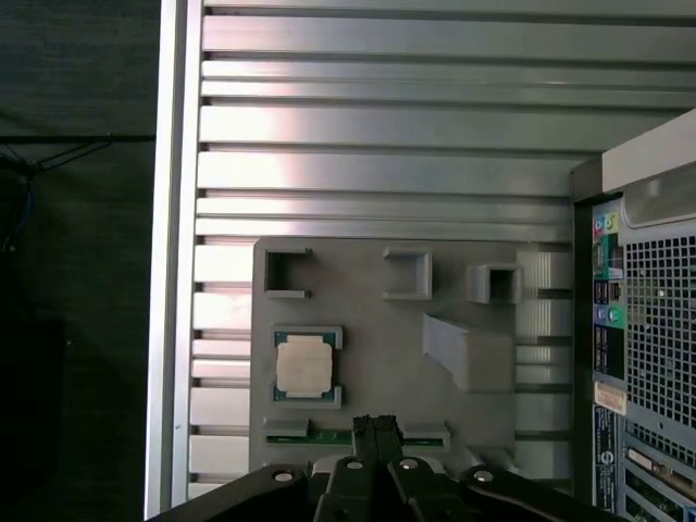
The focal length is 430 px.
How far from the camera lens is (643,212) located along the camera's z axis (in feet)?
0.947

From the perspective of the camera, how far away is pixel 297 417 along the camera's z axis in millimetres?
351

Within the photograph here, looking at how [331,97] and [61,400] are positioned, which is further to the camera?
[61,400]

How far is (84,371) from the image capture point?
3.889 feet

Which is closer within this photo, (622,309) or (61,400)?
(622,309)

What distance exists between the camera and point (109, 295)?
1.197 meters

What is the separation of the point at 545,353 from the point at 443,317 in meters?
0.094

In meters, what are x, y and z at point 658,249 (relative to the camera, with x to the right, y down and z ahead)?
(0.201, -0.010, 0.274)

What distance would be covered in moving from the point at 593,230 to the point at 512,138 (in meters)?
0.100

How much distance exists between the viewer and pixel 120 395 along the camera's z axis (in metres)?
1.182

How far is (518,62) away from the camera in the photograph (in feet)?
1.212

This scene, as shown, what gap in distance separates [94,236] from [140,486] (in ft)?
2.327

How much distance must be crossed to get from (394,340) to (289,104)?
21.8cm

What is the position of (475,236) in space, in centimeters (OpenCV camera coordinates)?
(11.0, -2.4, 36.4)

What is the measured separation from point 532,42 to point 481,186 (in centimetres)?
13.4

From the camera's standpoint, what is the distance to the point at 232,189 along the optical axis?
1.205ft

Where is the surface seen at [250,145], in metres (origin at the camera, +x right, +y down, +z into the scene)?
(-0.081, -0.103, 0.369)

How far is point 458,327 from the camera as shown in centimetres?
25.0

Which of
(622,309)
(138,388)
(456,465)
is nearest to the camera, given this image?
(622,309)

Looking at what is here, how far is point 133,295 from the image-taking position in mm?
1196

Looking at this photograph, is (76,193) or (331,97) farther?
(76,193)

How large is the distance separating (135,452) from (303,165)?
3.773 ft

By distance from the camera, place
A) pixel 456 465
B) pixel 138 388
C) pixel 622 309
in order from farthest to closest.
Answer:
pixel 138 388, pixel 456 465, pixel 622 309
